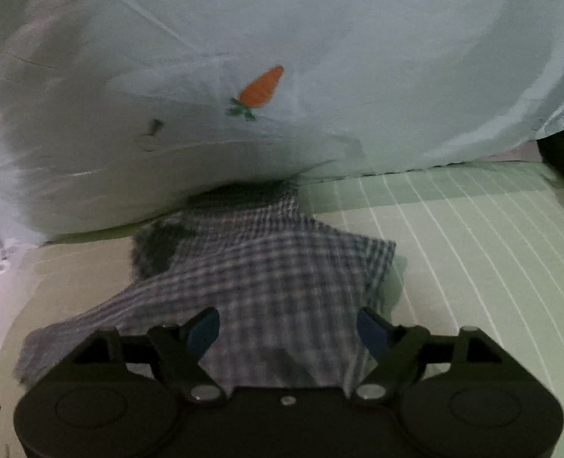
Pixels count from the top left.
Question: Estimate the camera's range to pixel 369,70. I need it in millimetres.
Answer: It's 242 mm away.

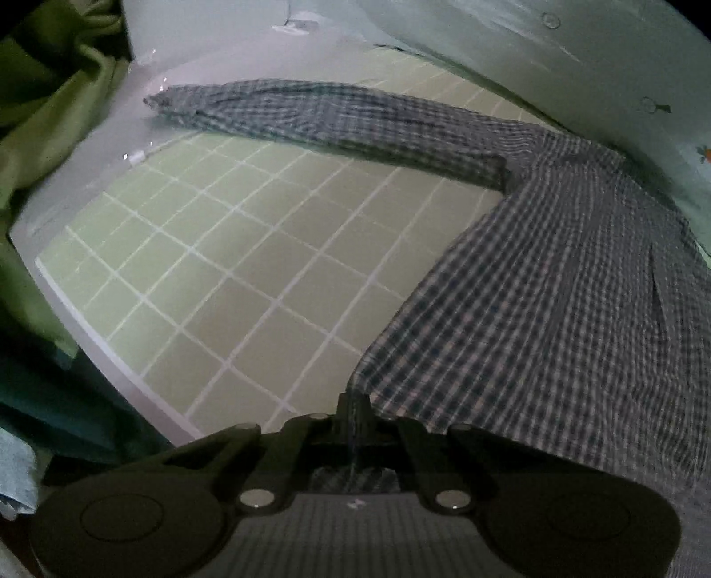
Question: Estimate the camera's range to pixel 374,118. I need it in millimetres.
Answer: It's 299 mm away.

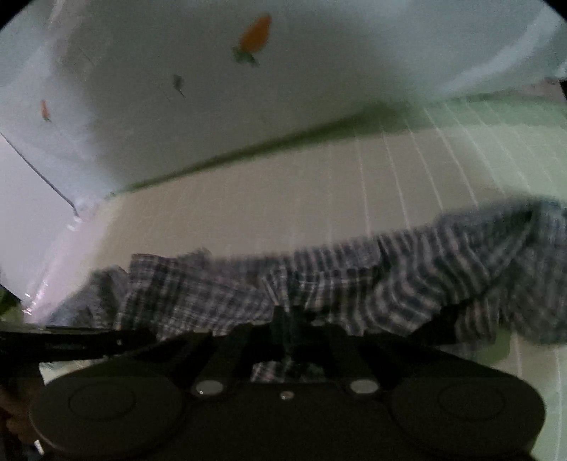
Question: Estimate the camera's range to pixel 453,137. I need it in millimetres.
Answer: It's 244 mm away.

